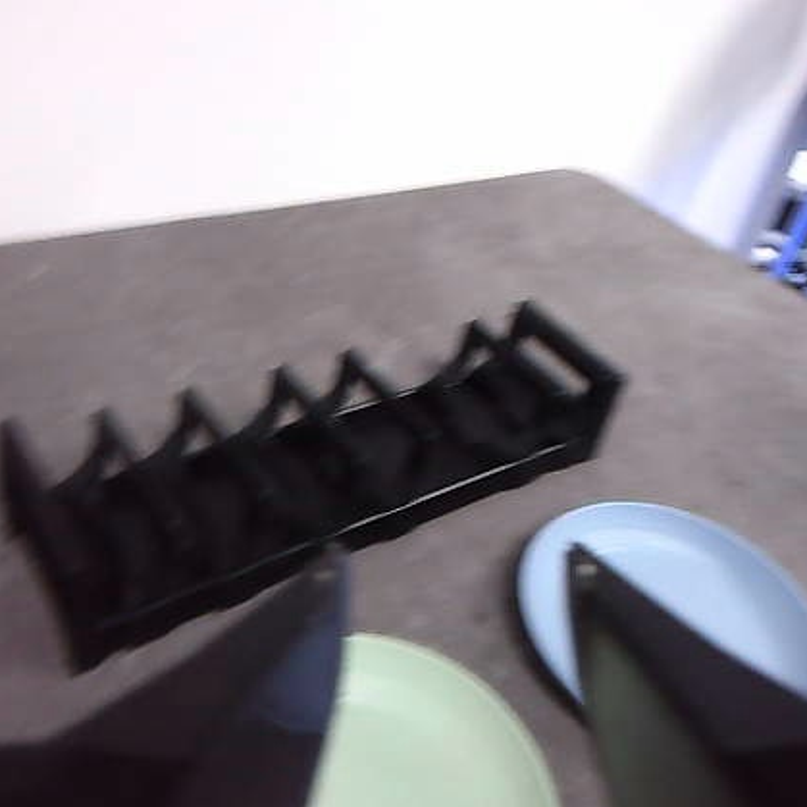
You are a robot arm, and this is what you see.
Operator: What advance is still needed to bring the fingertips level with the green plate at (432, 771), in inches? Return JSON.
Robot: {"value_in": 9.3}
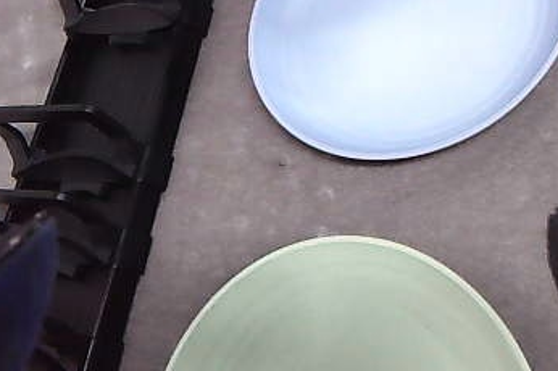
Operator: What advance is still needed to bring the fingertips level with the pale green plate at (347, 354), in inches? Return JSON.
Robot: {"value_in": 7.3}
